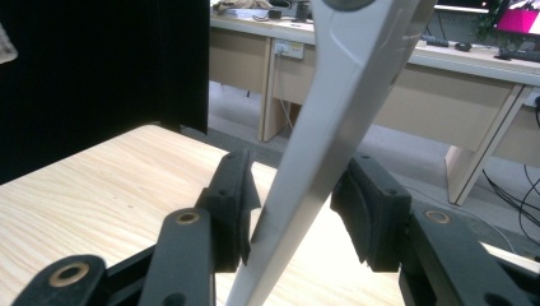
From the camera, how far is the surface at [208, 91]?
That's 1.37 metres.
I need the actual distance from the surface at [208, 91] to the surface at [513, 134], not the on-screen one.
The distance is about 1.44 metres.
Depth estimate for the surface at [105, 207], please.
Approximately 0.39 metres.
